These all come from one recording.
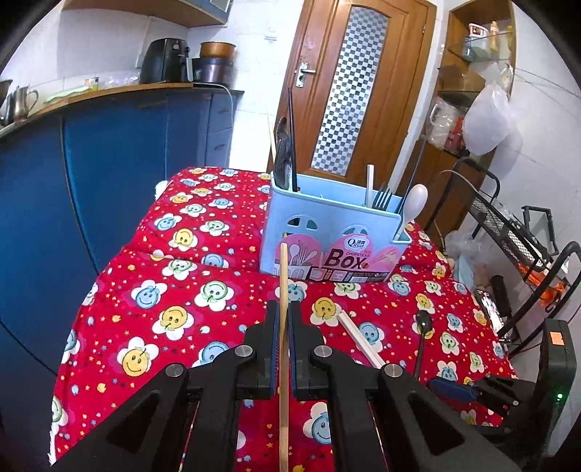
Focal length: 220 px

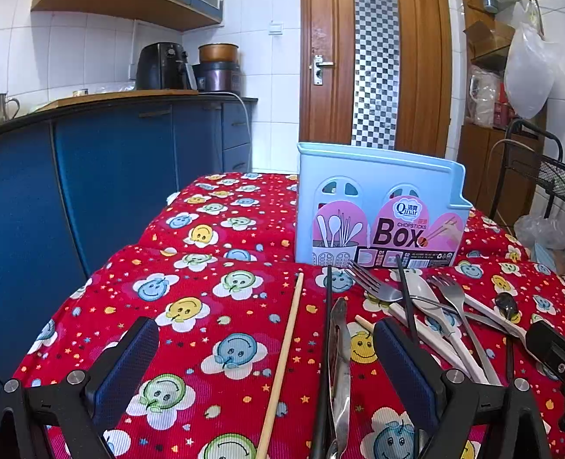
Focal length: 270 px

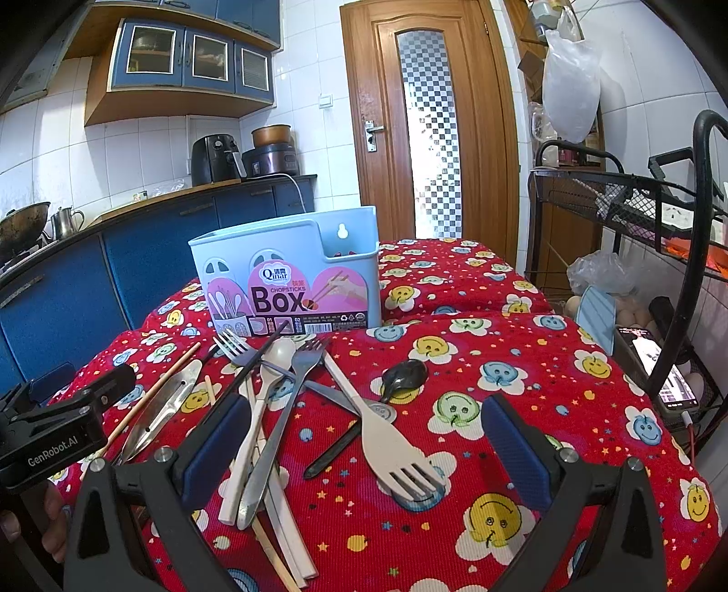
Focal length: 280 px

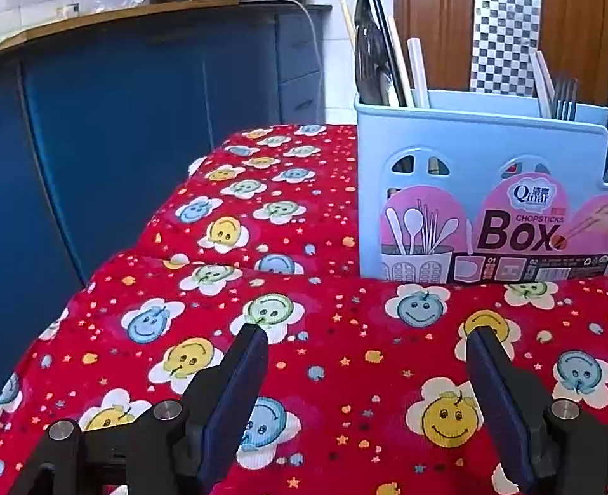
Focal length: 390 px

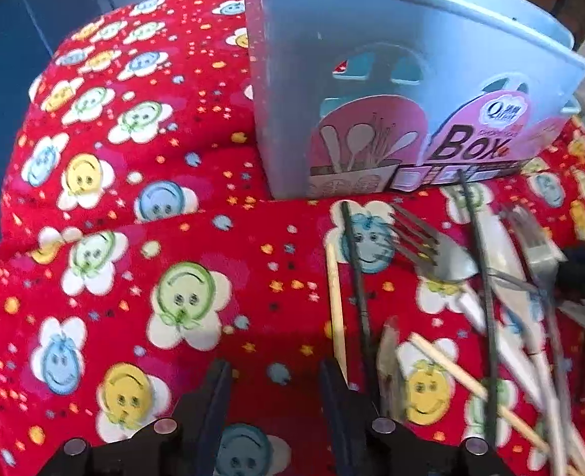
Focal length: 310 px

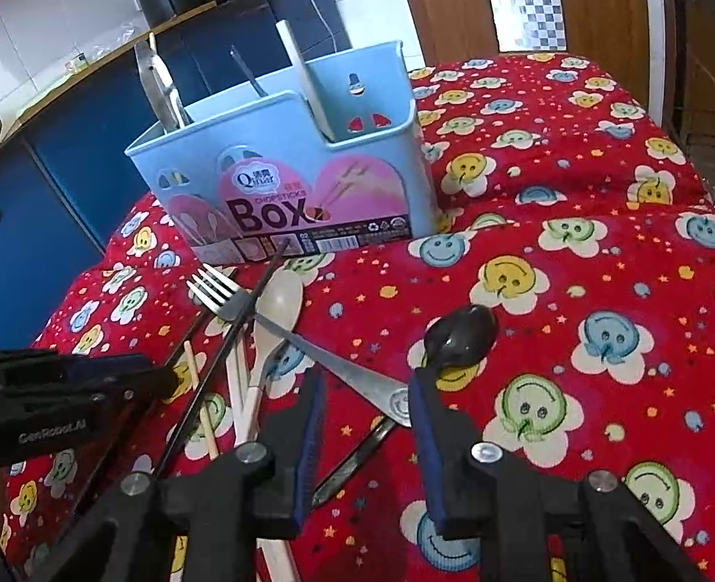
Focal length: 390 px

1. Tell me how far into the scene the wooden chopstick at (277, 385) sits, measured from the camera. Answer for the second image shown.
13.3 cm
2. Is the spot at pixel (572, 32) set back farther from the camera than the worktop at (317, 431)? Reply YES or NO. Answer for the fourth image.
YES
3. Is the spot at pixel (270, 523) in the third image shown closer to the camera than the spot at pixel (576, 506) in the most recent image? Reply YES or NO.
NO
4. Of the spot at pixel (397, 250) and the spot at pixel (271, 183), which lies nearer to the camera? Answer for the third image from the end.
the spot at pixel (397, 250)
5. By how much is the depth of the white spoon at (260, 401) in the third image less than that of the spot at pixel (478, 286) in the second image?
4.9 cm
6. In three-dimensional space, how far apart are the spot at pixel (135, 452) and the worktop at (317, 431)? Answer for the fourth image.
10.6 cm
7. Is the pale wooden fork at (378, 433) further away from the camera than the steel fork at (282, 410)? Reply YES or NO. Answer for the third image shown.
NO
